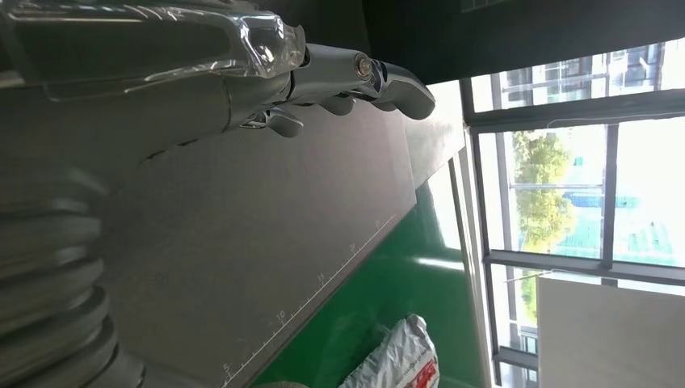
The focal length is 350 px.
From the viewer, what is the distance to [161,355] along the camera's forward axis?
158 mm

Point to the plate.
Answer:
[243,243]

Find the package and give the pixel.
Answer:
[399, 359]
